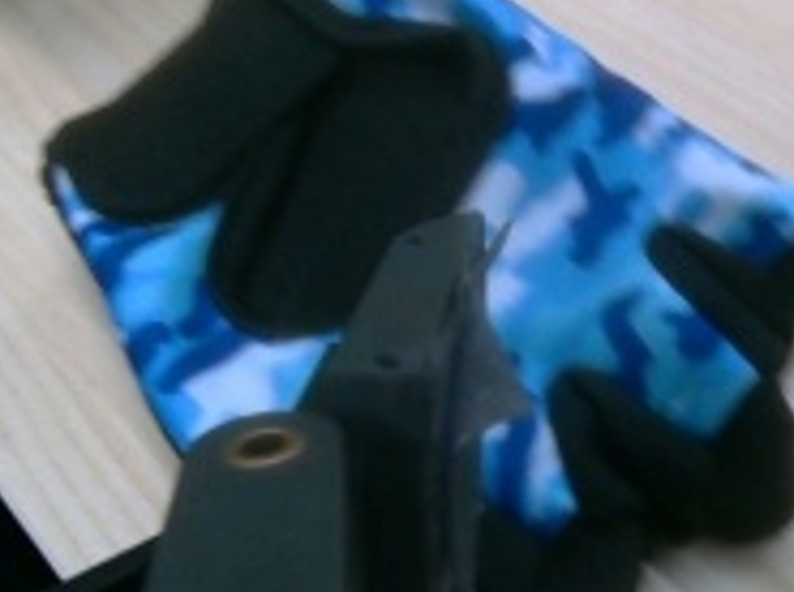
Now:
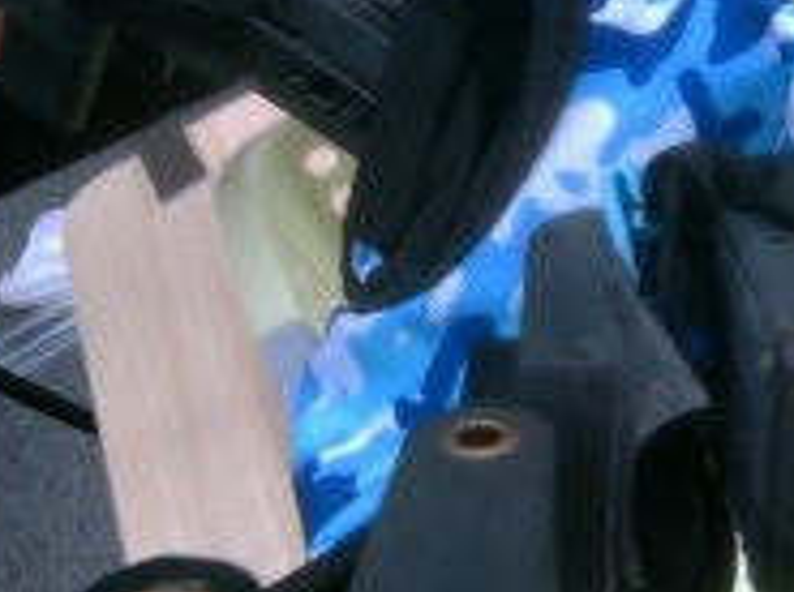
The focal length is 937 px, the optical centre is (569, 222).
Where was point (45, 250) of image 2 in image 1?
out of view
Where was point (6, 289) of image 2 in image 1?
out of view
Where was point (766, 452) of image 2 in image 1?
on the gripper
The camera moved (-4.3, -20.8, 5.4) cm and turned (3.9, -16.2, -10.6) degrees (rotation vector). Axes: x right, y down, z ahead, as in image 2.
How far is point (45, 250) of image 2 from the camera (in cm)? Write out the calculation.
In image 1: out of view, so can't triangulate
Depth ~ 121.2 cm
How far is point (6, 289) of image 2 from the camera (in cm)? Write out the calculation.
In image 1: out of view, so can't triangulate
Depth ~ 119.1 cm
